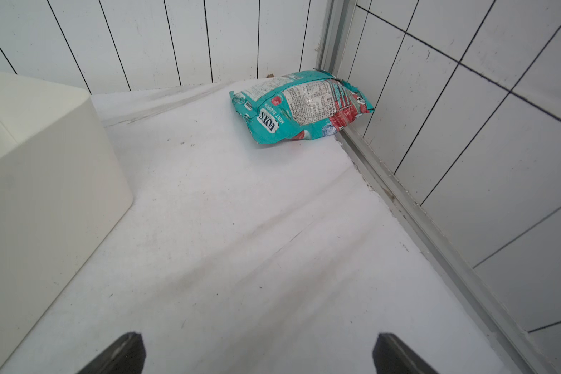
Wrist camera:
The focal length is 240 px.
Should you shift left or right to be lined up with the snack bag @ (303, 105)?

Right

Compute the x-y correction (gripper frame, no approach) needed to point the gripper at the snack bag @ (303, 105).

0.049 metres right and 0.063 metres up

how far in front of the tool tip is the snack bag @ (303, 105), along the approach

~0.245 metres

